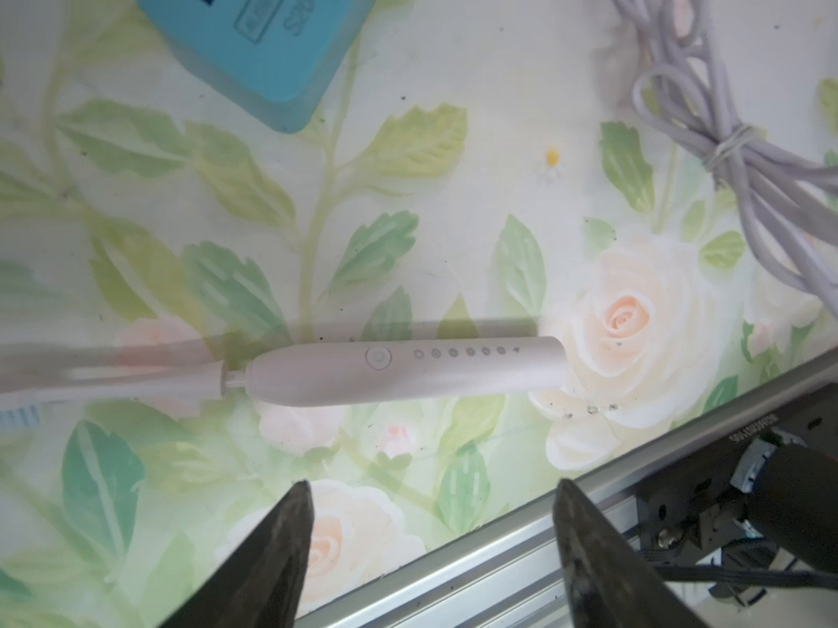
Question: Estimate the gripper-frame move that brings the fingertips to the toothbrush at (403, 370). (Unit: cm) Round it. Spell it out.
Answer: one centimetre to the left, zero centimetres up, five centimetres forward

